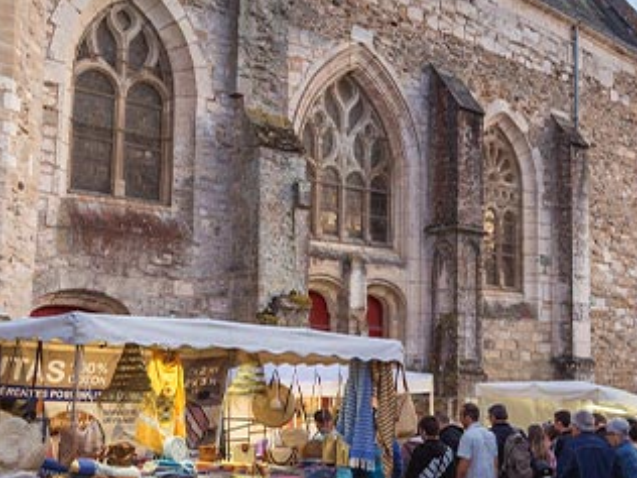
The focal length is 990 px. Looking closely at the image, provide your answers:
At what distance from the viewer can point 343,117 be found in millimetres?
16465

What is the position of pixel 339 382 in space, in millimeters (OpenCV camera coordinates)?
(250, 1633, 11240)

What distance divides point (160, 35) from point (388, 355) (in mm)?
6857

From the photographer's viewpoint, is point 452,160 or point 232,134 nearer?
point 232,134

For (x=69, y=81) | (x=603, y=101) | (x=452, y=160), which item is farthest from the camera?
(x=603, y=101)

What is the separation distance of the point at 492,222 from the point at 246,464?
1149 centimetres

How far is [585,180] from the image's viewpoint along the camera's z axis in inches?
799

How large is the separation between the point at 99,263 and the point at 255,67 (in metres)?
3.61

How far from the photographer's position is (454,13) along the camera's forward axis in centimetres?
1817

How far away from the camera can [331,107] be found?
16336 mm

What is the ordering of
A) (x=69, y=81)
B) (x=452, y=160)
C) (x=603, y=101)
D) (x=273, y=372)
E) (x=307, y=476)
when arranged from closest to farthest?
(x=307, y=476) < (x=273, y=372) < (x=69, y=81) < (x=452, y=160) < (x=603, y=101)

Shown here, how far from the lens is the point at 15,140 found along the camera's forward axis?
11263mm

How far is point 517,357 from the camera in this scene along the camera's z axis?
18.9 metres

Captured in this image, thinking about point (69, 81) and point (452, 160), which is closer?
point (69, 81)

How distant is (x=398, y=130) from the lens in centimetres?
1700

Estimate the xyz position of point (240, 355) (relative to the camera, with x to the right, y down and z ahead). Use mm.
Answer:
(-745, 1146, 9760)

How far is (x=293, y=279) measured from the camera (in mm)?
13658

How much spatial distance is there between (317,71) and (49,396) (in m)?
7.73

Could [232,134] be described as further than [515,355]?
No

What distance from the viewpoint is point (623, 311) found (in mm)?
21860

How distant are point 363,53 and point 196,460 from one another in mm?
9053

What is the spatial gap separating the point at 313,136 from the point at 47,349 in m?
7.37

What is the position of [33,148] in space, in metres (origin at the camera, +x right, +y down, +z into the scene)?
(-3.28, -1.05, 11.98)
